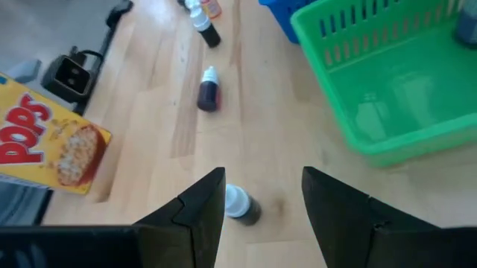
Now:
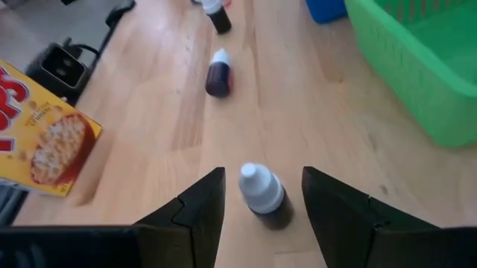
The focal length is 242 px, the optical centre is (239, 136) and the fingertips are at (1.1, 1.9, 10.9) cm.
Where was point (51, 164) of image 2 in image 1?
[73, 169]
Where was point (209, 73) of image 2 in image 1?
[199, 91]
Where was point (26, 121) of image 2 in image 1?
[50, 136]
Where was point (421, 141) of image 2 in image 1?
[360, 159]
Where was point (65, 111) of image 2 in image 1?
[80, 124]
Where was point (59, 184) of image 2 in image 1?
[80, 185]
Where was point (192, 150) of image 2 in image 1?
[187, 159]
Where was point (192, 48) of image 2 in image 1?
[186, 59]
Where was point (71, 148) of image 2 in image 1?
[87, 154]
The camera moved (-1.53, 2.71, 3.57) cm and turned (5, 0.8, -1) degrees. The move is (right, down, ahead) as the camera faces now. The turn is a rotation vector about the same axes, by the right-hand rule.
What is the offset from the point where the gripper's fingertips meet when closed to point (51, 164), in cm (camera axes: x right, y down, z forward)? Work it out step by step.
Match in image 1: (73, 169)
Lens distortion: small
Without the rotation = (73, 169) rotated by (-5, -0.8, 1) degrees = (65, 188)
Parallax in y = 188 − 164 = 24 px
Pixels from centre = 188 − 136 = 52 px
Depth = (focal length × move down − pixels from centre × move ahead) ÷ parallax = (242 × 2.71 − 52 × 3.57) ÷ 24 = (655.82 − 185.64) ÷ 24 = 470.18 ÷ 24 = 19.6 cm
Right of the camera ≈ -15.5 cm
Down from the camera ≈ 2.2 cm
From the fingertips = (right, down, depth) − fingertips = (-15.5, 2.2, 19.6) − (1.1, 1.9, 10.9) = (-16.6, 0.3, 8.7) cm
Between the fingers? no
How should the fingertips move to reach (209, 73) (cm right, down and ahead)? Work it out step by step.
Match in image 1: (199, 91)
Lens distortion: small
Without the rotation = (199, 91) rotated by (-5, -0.8, 1) degrees = (197, 112)
Parallax in y = 112 − 73 = 39 px
Pixels from centre = 112 − 136 = -24 px
Depth = (focal length × move down − pixels from centre × move ahead) ÷ parallax = (242 × 2.71 − (-24) × 3.57) ÷ 39 = (655.82 − (-85.68)) ÷ 39 = 741.5 ÷ 39 = 19.0 cm
Right of the camera = (x − centre x) × depth ÷ focal length = (209 − 239) × 19.0 ÷ 242 = -2.4 cm
Down from the camera = (y − centre y) × depth ÷ focal length = (73 − 136) × 19.0 ÷ 242 = -4.9 cm
From the fingertips = (right, down, depth) − fingertips = (-2.4, -4.9, 19.0) − (1.1, 1.9, 10.9) = (-3.5, -6.8, 8.1) cm
Between the fingers? no
